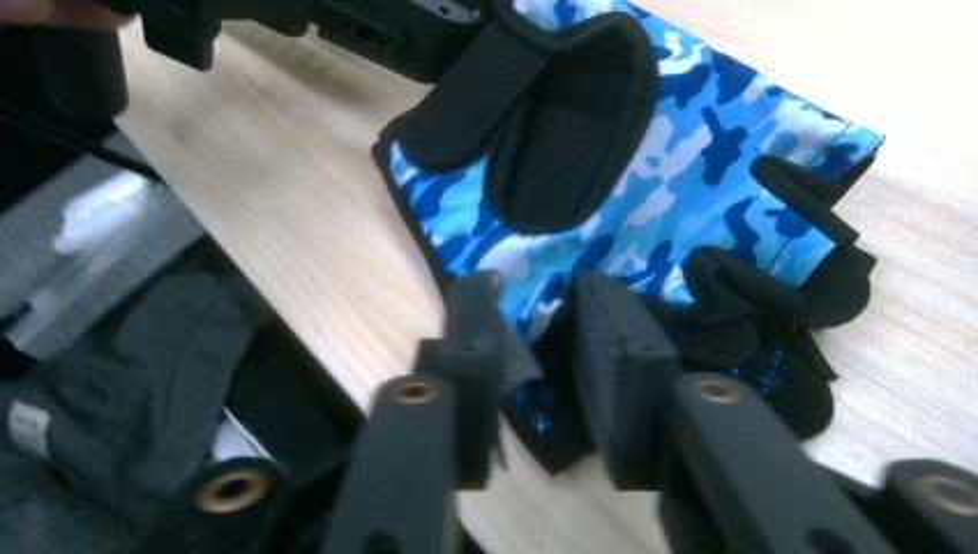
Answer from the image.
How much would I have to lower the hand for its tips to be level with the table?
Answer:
25mm
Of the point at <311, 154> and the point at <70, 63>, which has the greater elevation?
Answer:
the point at <70, 63>
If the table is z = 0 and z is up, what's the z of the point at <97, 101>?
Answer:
37mm
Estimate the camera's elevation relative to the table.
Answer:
127mm
